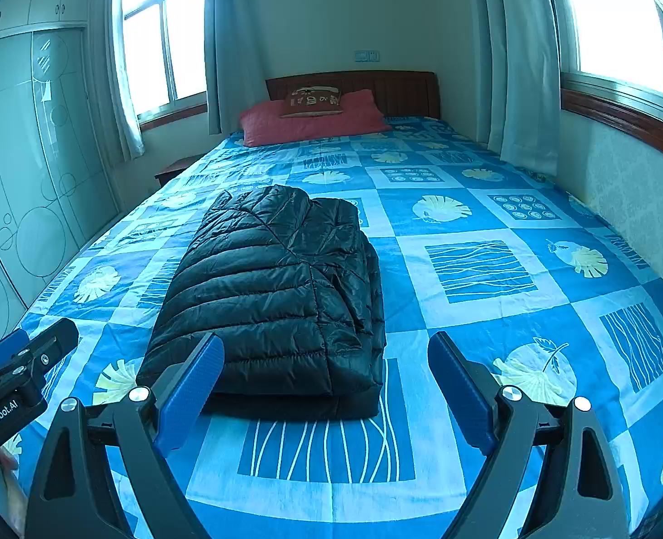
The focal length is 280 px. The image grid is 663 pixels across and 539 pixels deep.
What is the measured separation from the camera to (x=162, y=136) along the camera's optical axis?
5.408 feet

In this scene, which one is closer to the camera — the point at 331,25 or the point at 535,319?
the point at 535,319

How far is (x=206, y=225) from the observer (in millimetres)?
407

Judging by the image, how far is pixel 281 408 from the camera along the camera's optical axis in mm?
238

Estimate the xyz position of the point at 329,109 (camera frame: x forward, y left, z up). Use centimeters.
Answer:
(130.2, 1.0, 84.4)

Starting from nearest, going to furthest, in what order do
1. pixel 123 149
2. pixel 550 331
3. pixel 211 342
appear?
pixel 211 342 → pixel 550 331 → pixel 123 149

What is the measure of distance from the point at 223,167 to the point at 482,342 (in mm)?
1070

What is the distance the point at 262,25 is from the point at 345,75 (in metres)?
0.67

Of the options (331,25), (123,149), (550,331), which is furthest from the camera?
(123,149)

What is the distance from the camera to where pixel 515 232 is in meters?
0.46

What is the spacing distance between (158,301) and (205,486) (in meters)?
0.30

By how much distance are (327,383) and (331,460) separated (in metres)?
0.07

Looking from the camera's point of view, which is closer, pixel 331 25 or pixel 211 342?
pixel 211 342

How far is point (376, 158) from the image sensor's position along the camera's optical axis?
2.955 ft

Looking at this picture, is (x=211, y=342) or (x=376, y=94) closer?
(x=211, y=342)

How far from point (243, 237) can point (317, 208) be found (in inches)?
4.55

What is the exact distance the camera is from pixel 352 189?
68.4cm

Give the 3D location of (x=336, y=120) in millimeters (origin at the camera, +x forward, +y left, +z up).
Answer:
(1301, -26, 768)

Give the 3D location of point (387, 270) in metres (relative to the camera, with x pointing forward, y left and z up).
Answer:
(0.416, -0.085, -0.002)

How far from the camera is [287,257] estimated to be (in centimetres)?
29.2

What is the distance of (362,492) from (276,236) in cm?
28.6

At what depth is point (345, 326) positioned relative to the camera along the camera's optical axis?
242 mm

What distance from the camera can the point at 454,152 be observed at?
0.94 meters
